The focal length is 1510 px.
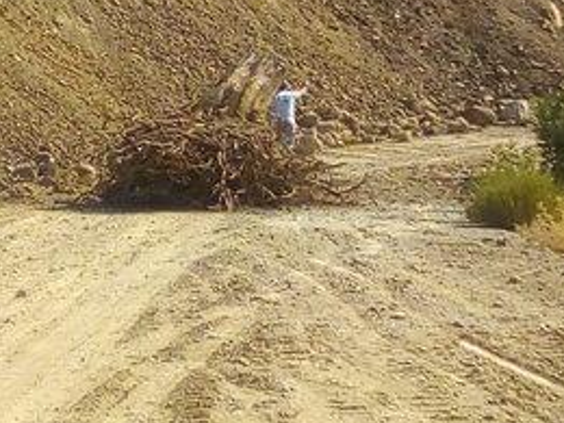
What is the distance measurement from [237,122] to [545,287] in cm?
924

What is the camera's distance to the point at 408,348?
10.1m

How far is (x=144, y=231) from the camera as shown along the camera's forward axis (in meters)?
16.9

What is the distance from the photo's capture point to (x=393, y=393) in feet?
28.8

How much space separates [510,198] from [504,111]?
51.0ft

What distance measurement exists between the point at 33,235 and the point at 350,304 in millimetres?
5642

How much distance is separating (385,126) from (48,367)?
830 inches

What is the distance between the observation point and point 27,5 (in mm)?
25668

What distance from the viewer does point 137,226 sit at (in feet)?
56.7

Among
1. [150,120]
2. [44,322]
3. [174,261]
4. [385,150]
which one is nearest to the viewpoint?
[44,322]

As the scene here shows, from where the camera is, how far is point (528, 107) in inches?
1281

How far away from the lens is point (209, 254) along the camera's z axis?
14.7m

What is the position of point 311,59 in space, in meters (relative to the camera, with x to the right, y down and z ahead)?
(0.59, -3.08, 30.73)

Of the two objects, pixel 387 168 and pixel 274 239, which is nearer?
pixel 274 239

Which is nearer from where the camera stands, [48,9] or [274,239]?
[274,239]

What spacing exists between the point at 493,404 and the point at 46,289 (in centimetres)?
523

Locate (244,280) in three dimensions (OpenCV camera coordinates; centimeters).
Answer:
(-32, 59, 1292)

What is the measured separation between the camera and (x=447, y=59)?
3371 cm

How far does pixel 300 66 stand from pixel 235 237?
1449 cm

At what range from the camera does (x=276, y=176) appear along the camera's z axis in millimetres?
20099

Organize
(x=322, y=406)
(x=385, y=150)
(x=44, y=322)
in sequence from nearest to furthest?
(x=322, y=406)
(x=44, y=322)
(x=385, y=150)

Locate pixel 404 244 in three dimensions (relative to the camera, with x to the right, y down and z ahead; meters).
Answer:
(1.26, 0.33, 15.71)

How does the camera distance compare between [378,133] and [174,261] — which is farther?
[378,133]
